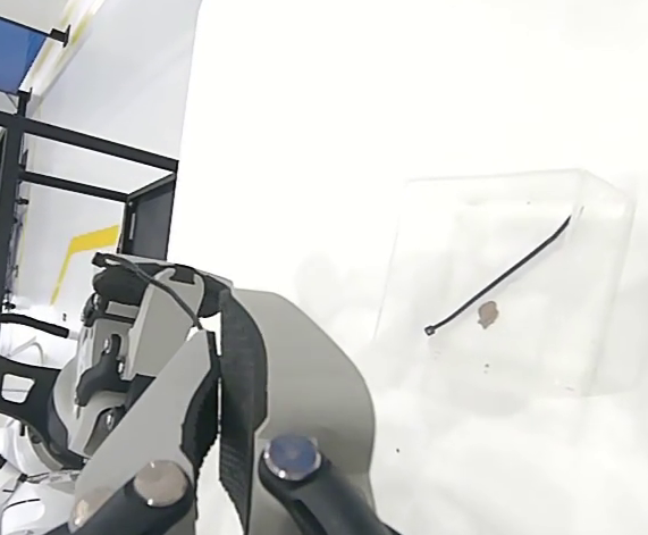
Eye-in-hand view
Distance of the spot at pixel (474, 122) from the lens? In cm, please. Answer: 33.6
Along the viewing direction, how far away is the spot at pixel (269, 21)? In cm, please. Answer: 54.1
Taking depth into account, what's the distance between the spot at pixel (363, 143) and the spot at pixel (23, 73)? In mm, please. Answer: 4800
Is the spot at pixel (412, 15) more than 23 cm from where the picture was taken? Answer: Yes.
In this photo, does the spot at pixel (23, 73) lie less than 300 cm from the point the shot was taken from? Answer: No.
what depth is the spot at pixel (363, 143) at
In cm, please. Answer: 40.6
